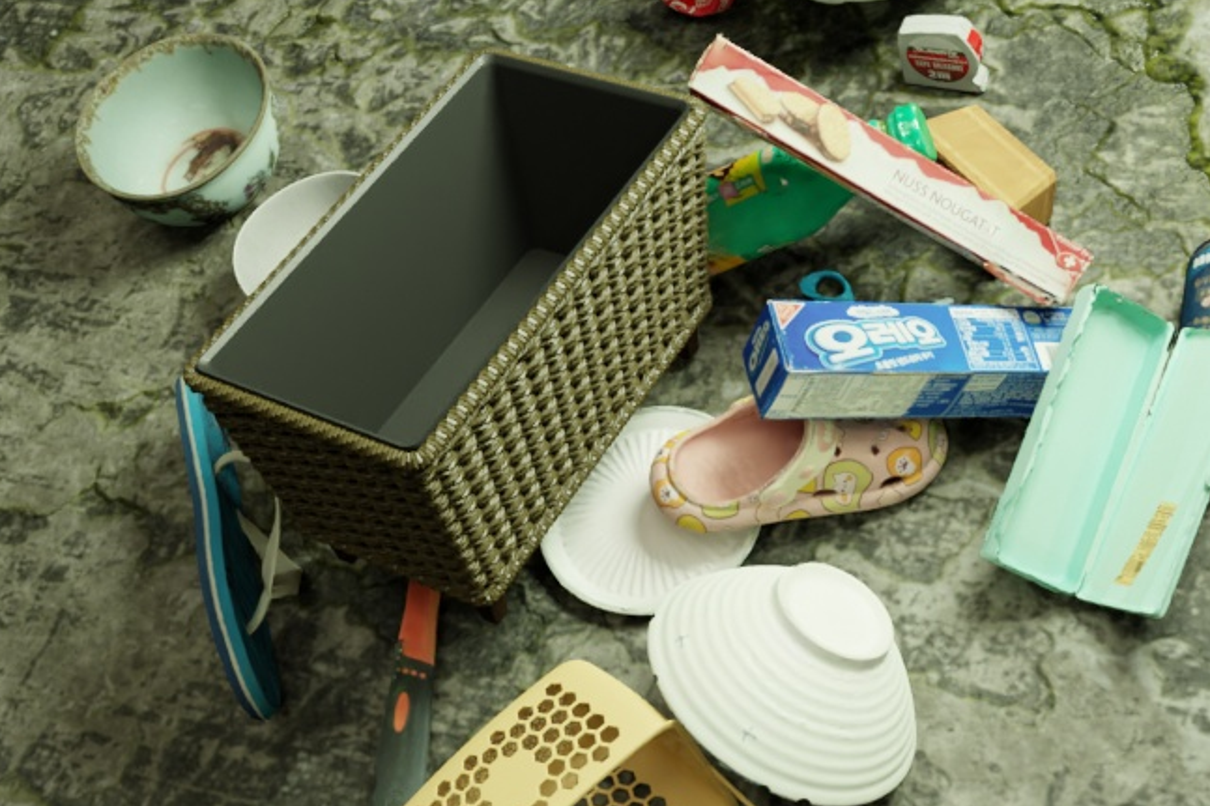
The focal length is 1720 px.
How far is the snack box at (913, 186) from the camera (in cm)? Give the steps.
Opposite edges: (697, 59), (1076, 283)
True size across the line of sight: about 28.0 cm
Apparent size = sqrt((1076 - 697)^2 + (283 - 59)^2) = 440 px
Depth = focal length * true size / apparent size = 1720 * 28.0 / 440 = 109.5 cm
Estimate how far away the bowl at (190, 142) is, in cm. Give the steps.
Opposite edges: (75, 130), (279, 130)
True size across the line of sight: about 16.0 cm
Apparent size = 279 - 75 = 204 px
Depth = focal length * true size / apparent size = 1720 * 16.0 / 204 = 134.9 cm
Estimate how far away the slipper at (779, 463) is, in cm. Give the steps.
Opposite edges: (648, 477), (945, 434)
True size across the line of sight: about 19.4 cm
Apparent size = sqrt((945 - 648)^2 + (477 - 434)^2) = 300 px
Depth = focal length * true size / apparent size = 1720 * 19.4 / 300 = 111.2 cm
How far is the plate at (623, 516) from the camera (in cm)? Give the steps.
Opposite edges: (714, 418), (581, 601)
True size across the line of sight: about 15.2 cm
Apparent size = sqrt((714 - 581)^2 + (601 - 418)^2) = 226 px
Depth = focal length * true size / apparent size = 1720 * 15.2 / 226 = 115.7 cm
